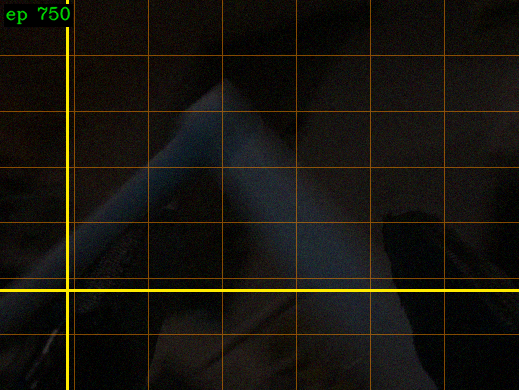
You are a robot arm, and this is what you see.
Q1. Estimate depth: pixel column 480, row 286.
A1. 0.058 meters.

